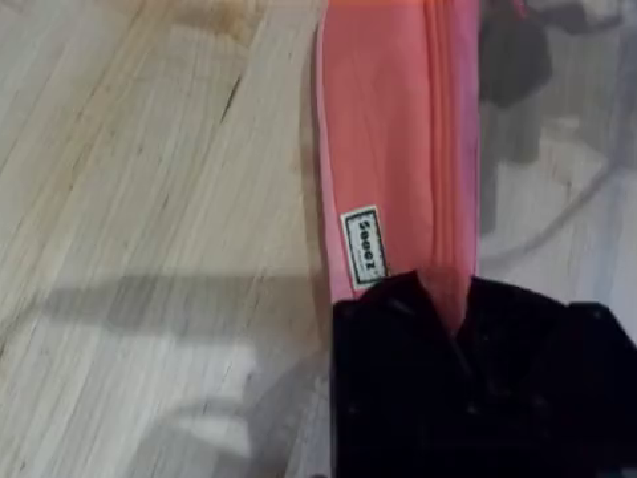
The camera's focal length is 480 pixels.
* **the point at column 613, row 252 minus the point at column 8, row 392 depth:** 69 mm
